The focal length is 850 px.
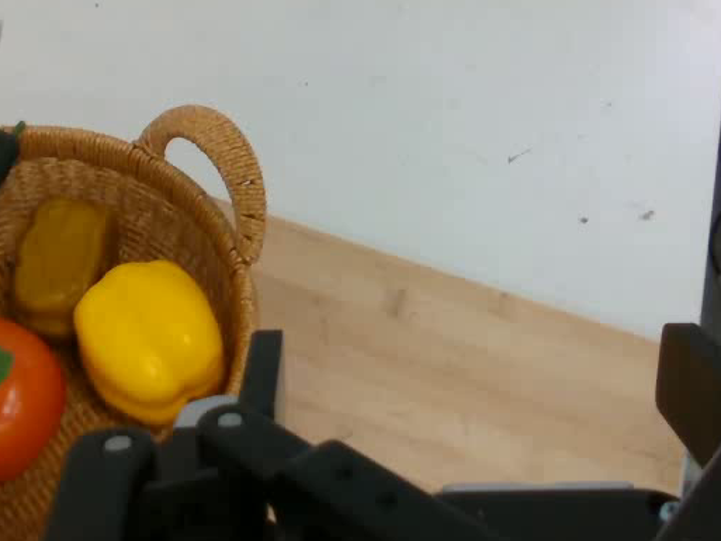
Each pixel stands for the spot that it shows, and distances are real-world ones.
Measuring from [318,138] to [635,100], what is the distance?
0.251 metres

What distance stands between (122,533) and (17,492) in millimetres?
398

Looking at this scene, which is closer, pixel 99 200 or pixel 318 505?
pixel 318 505

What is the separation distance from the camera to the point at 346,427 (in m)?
0.502

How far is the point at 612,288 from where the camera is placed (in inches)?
22.52

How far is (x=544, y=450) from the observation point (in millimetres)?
507

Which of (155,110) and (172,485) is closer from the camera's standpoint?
(172,485)

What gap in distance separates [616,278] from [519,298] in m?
0.070

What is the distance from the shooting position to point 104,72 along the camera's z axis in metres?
0.647

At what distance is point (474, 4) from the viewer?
0.721m

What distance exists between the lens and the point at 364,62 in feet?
2.210

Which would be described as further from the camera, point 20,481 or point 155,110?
point 155,110

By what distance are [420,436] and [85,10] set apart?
44.1 cm

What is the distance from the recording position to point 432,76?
67.1 centimetres

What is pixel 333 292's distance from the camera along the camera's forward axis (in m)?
0.549

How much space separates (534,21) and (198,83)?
0.933 feet

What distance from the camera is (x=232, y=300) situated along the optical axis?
47.9cm

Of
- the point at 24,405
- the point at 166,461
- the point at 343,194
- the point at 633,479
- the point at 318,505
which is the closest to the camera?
the point at 318,505

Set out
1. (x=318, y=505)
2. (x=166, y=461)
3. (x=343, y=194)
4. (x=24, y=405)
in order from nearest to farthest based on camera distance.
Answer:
1. (x=318, y=505)
2. (x=166, y=461)
3. (x=24, y=405)
4. (x=343, y=194)

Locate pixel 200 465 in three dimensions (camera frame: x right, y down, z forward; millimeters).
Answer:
(-25, 31, 135)

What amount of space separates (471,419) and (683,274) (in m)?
0.187

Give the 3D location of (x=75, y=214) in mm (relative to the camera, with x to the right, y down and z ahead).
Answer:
(-170, -34, 502)

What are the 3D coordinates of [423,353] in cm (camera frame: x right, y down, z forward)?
(3.9, 5.2, 53.2)
